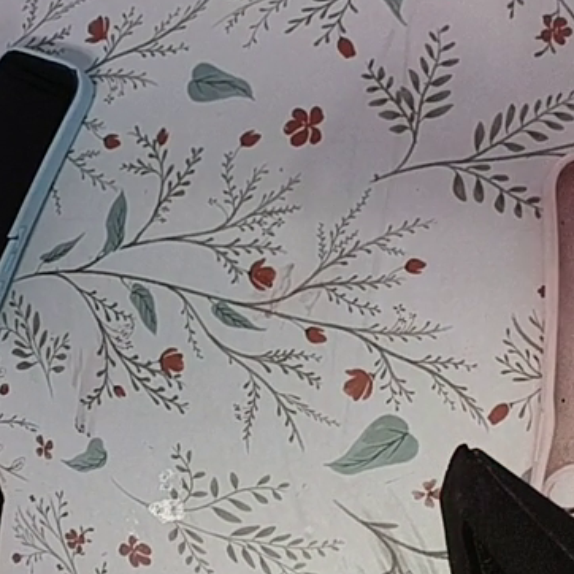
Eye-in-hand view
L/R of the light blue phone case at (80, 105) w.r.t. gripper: Left
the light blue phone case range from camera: 9.9 in
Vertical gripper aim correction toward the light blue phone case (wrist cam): Up
